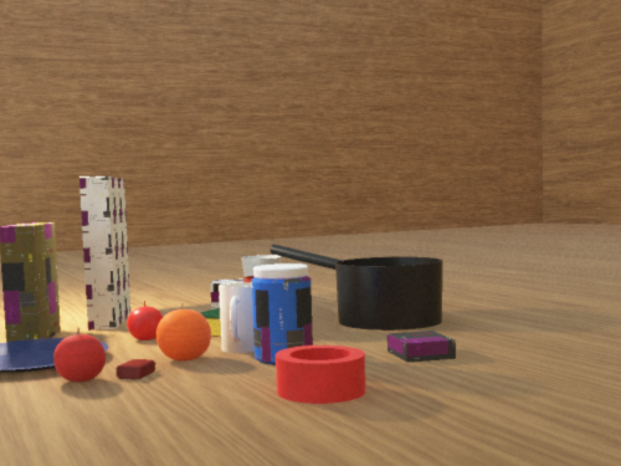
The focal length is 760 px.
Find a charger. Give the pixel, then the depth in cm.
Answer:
[135, 369], 102.9 cm

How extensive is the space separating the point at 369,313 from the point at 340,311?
75 millimetres

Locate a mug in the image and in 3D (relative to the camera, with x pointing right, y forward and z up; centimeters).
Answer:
(236, 317), at (-11.6, 119.4, -13.4)

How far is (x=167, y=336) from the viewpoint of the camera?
3.658 feet

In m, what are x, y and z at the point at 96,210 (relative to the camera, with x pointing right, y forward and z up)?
(-0.409, 1.436, 0.042)

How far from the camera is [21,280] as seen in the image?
50.26 inches

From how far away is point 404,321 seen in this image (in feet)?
4.488

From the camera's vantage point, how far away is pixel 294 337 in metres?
1.099

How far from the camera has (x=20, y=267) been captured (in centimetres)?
127.6

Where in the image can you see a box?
(30, 281)

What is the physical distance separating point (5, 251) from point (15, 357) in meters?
0.196

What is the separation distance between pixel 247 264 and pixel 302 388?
2.458ft

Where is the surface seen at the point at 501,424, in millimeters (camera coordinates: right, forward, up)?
(198, 804, -200)

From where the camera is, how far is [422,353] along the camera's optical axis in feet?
3.639

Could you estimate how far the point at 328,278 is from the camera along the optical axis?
2.232m

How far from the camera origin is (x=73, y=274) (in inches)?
103.43
